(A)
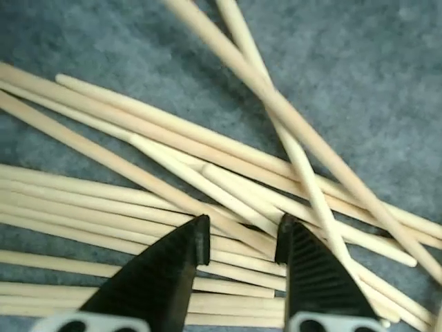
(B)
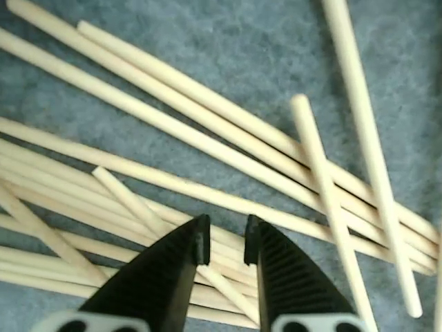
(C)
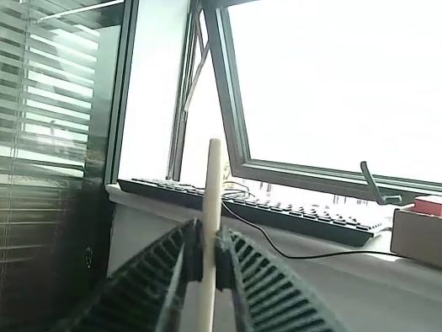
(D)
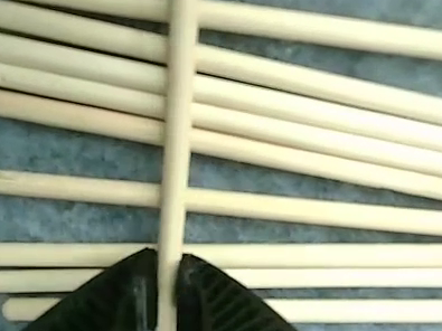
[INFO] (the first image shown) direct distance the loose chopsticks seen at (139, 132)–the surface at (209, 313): 94 mm
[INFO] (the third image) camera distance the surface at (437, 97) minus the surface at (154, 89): -225 mm
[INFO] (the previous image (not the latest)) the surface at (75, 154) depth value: 732 mm
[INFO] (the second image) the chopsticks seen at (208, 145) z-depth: 110 mm
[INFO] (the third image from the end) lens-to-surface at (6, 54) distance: 104 mm
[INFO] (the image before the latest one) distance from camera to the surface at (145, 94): 847 mm
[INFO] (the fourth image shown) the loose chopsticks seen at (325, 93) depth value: 110 mm
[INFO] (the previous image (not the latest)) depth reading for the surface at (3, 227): 643 mm
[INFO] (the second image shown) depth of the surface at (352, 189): 114 mm
